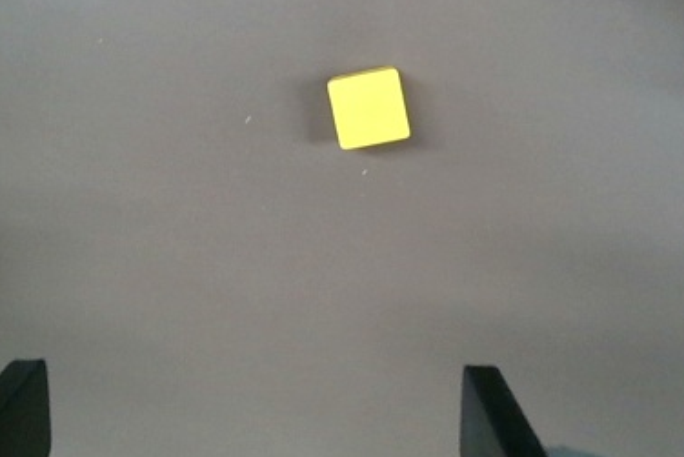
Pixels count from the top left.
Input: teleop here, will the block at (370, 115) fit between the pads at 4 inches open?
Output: yes
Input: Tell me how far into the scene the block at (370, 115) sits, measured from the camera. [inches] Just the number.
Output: 19.4
